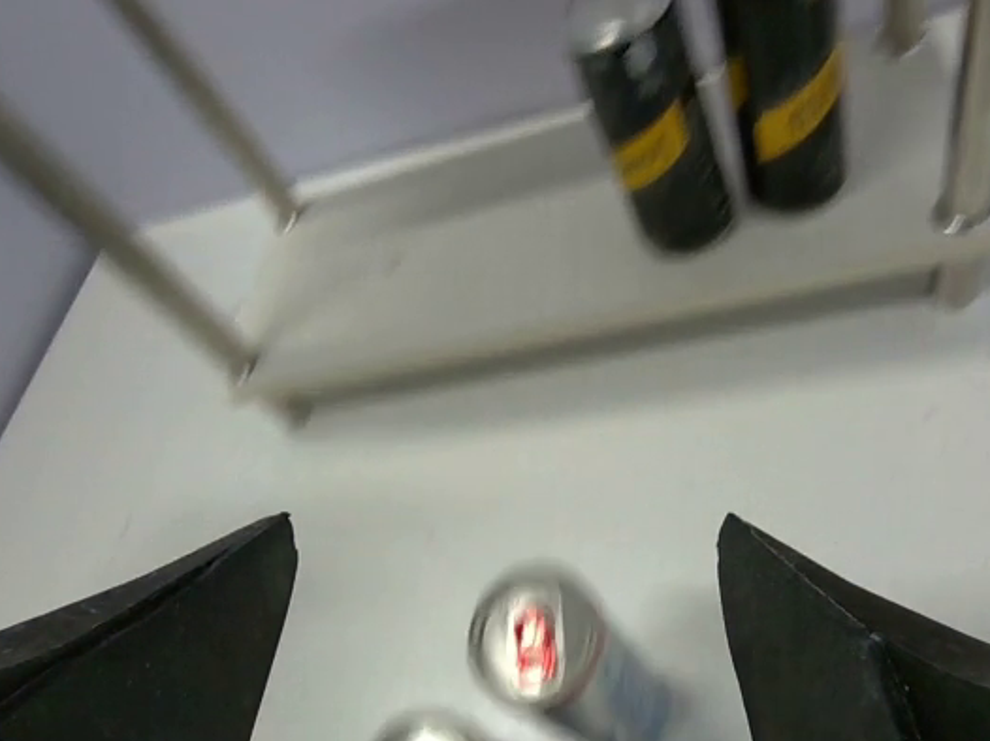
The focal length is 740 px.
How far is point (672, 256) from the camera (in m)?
0.437
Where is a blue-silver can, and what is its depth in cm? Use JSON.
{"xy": [544, 649], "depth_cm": 26.8}
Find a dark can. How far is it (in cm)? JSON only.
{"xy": [629, 42], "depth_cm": 32.7}
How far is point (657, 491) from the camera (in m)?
0.436
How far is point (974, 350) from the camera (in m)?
0.411
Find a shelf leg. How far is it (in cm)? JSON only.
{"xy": [985, 85], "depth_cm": 31.4}
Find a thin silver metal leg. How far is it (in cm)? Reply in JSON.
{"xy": [215, 111], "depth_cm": 52.4}
